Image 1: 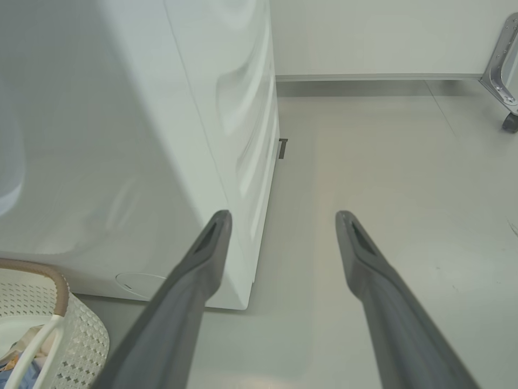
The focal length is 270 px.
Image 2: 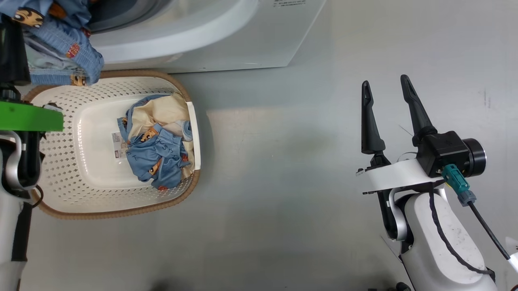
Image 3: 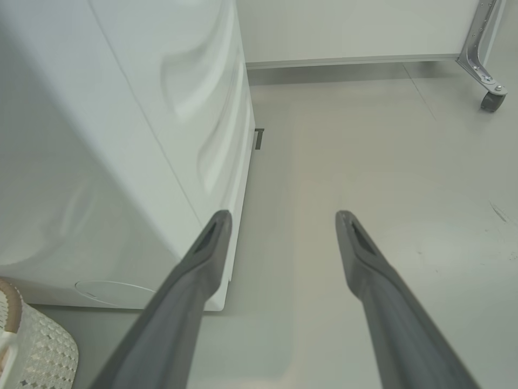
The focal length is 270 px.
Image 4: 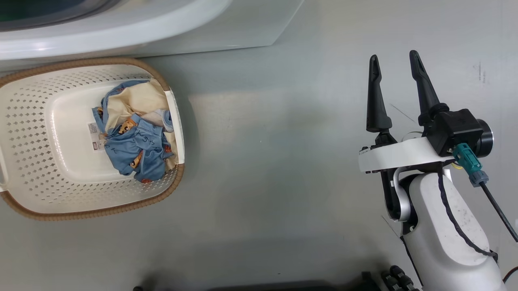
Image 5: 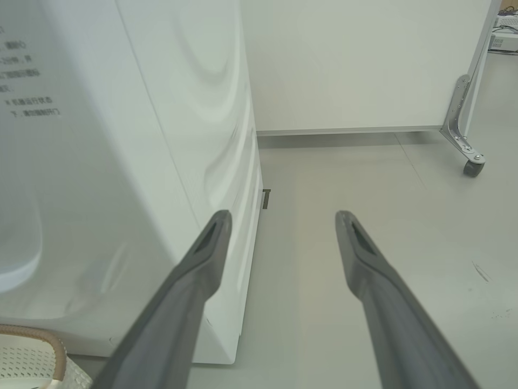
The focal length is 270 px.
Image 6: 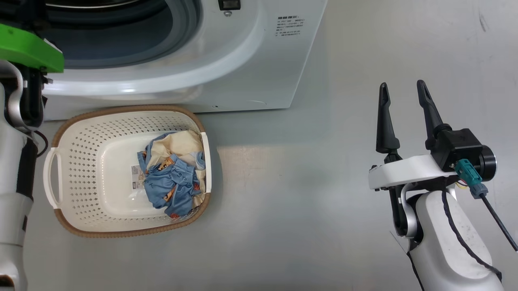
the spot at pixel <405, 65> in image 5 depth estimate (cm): 69.4
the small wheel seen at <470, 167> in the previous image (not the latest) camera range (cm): 68.1
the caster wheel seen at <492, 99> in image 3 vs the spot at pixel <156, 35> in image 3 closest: spot at pixel <156, 35> in image 3
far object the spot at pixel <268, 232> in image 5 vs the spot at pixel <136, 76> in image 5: spot at pixel <268, 232> in image 5
